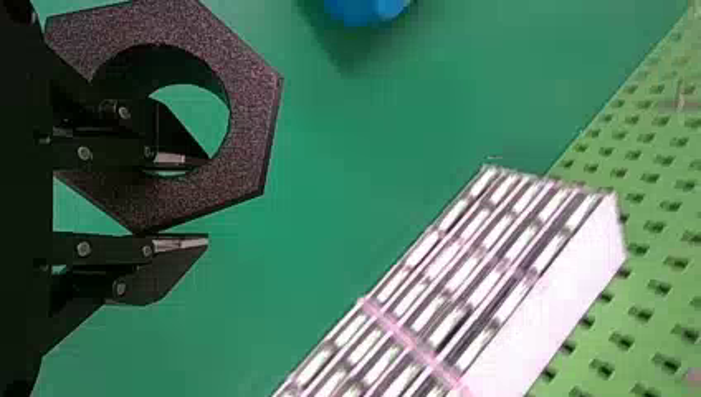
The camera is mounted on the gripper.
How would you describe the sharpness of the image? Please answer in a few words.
Somewhat blurry, with low detail.
Distance between the point at [571, 290] and the point at [481, 83] please
Tell me briefly.
35.5 cm
Taking depth into account, what's the distance between the point at [668, 321] and the point at [478, 167]? Tell me briefly.
Just about 34.7 cm.
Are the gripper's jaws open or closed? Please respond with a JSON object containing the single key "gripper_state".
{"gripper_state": "open"}
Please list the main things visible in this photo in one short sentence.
The photo shows a black gripper, a dark hexagonal ring, a white object with striped rows, part of a blue object, a green surface and a light green perforated panel.
So is the point at [571, 290] further from the camera than 97 cm, would you say? (yes/no)
No
Work out how far the point at [481, 283] is from the camera's viewpoint. Tell me briefly.
Around 49.4 cm.
